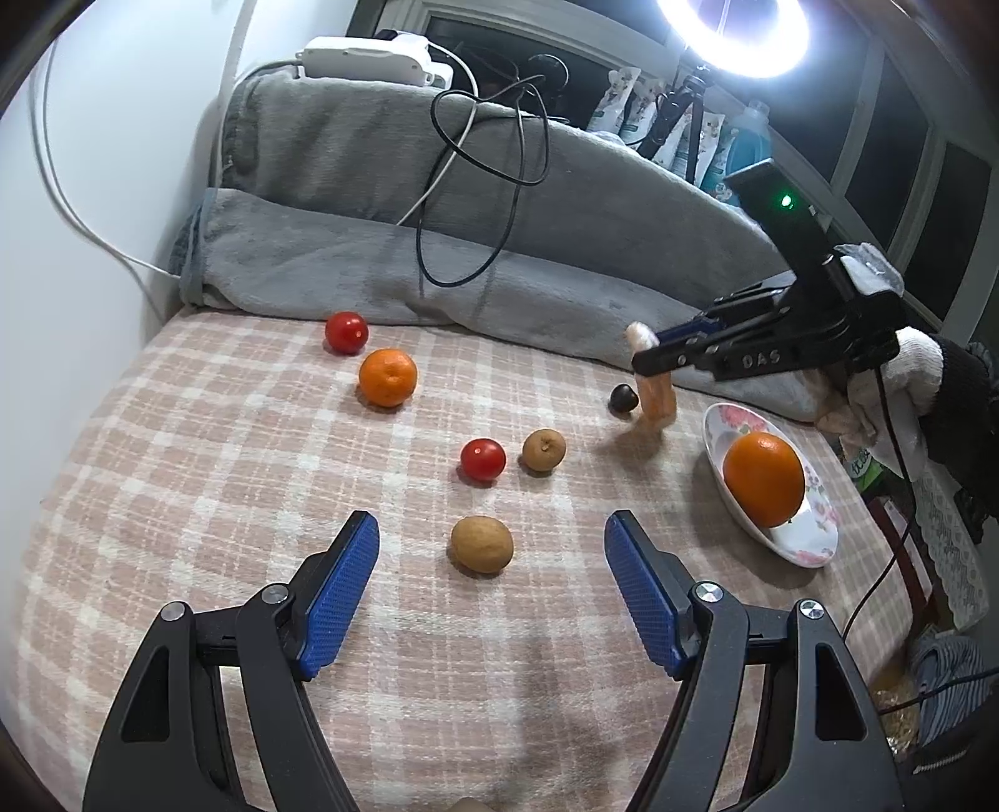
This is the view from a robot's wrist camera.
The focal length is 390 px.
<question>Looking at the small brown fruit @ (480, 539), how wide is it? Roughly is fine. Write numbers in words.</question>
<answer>One inch.</answer>
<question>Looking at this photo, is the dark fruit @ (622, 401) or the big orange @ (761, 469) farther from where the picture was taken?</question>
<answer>The dark fruit.</answer>
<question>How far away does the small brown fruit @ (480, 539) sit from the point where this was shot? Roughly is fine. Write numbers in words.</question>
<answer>Six inches.</answer>
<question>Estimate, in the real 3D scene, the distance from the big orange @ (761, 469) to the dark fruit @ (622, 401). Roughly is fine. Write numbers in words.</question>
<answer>Five inches.</answer>
